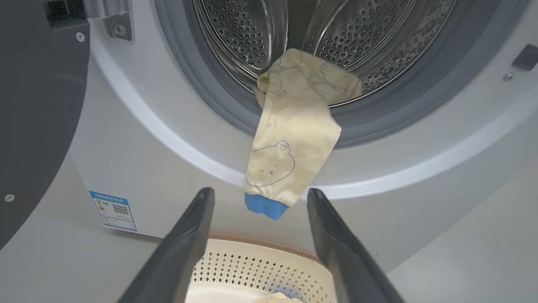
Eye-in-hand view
What horizontal direction, left or right, takes the blue sticker at (113, 206) to the pale yellow garment at (305, 83) in this picture?
Answer: Right
In the image, is the pale yellow garment at (305, 83) down or up with respect to the blue sticker at (113, 206)?
Answer: Up
Is the pale yellow garment at (305, 83) slimmer than 20 centimeters? (yes/no)
Answer: Yes
